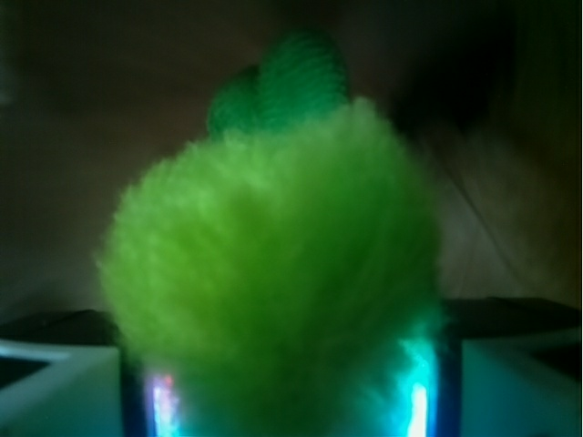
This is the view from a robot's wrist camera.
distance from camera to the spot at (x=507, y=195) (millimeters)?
91 mm
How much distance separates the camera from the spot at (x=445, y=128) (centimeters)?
9.5 cm
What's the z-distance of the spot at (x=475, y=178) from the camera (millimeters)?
95 mm
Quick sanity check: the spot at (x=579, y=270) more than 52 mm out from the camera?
Yes
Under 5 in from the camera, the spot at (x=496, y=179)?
Yes
